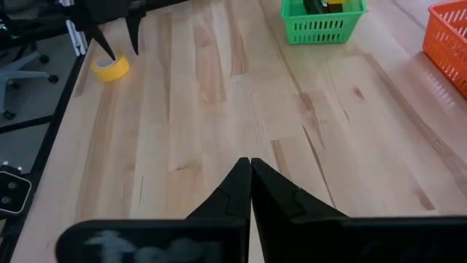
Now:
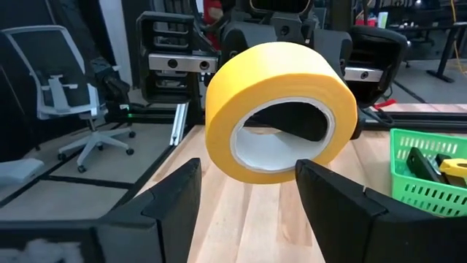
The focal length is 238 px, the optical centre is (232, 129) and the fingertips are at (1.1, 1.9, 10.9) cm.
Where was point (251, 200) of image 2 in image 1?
[171, 82]
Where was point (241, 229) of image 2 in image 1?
[168, 107]
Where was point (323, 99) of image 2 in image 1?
out of view
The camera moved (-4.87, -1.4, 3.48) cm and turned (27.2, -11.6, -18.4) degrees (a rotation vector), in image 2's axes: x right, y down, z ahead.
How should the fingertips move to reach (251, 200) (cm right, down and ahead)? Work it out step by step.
Match in image 1: (171, 82)
Lens distortion: small
With the camera's turn undone = (171, 82) rotated by (-27.2, 11.6, 18.4) degrees = (220, 186)
Disparity in x = 220 - 251 = -31 px
Pixels from centre = 220 - 232 = -12 px
Depth = (focal length * move right - pixels from centre * move ahead) / disparity = (238 * (-4.87) - (-12) * 3.48) / (-31) = (-1159.06 - (-41.76)) / (-31) = -1117.3 / (-31) = 36.0 cm
Right of the camera = (x - centre x) * depth / focal length = (251 - 232) * 36.0 / 238 = 2.9 cm
Down from the camera = (y - centre y) * depth / focal length = (200 - 129) * 36.0 / 238 = 10.7 cm
Offset = (right, down, depth) - fingertips = (2.9, 10.7, 36.0) - (1.1, 1.9, 10.9) = (1.8, 8.8, 25.1) cm
Between the fingers? no
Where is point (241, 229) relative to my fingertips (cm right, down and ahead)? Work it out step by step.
Match in image 1: (168, 107)
Lens distortion: small
With the camera's turn undone = (168, 107) rotated by (-27.2, 11.6, 18.4) degrees = (207, 209)
Disparity in x = 207 - 241 = -34 px
Pixels from centre = 207 - 232 = -25 px
Depth = (focal length * move right - pixels from centre * move ahead) / disparity = (238 * (-4.87) - (-25) * 3.48) / (-34) = (-1159.06 - (-87)) / (-34) = -1072.06 / (-34) = 31.5 cm
Right of the camera = (x - centre x) * depth / focal length = (241 - 232) * 31.5 / 238 = 1.2 cm
Down from the camera = (y - centre y) * depth / focal length = (229 - 129) * 31.5 / 238 = 13.2 cm
Offset = (right, down, depth) - fingertips = (1.2, 13.2, 31.5) - (1.1, 1.9, 10.9) = (0.1, 11.3, 20.6) cm
Between the fingers? no
